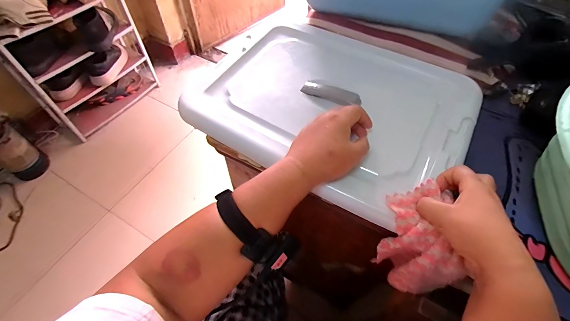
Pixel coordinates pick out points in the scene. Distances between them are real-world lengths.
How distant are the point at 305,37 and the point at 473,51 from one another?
1.077 feet

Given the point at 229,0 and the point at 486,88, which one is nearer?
the point at 486,88

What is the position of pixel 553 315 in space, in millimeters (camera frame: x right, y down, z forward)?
(228, 131, 238)

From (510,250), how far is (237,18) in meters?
1.996

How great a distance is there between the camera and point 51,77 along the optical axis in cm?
107.5

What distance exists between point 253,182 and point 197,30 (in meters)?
1.626

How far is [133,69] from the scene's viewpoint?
1427 mm

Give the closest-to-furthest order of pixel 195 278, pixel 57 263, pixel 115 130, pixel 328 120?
pixel 195 278 → pixel 328 120 → pixel 57 263 → pixel 115 130

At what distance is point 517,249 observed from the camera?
0.843 feet

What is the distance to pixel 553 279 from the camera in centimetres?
32.3

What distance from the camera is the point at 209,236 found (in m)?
0.298

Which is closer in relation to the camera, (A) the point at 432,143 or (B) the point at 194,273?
(B) the point at 194,273

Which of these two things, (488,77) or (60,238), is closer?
(488,77)

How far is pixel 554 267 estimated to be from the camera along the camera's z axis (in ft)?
1.069

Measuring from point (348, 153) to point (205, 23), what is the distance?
168.1 cm

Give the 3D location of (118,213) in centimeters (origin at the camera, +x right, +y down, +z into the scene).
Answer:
(-69.5, 22.0, 117.0)

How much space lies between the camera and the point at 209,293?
302 mm

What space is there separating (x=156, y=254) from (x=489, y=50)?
65.2cm

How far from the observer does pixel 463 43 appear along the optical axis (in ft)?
1.853

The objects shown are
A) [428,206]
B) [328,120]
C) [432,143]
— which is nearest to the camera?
[428,206]

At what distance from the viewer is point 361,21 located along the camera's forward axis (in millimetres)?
645

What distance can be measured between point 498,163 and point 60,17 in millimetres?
1393

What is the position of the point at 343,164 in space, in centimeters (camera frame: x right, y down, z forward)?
(7.1, 0.5, 34.4)
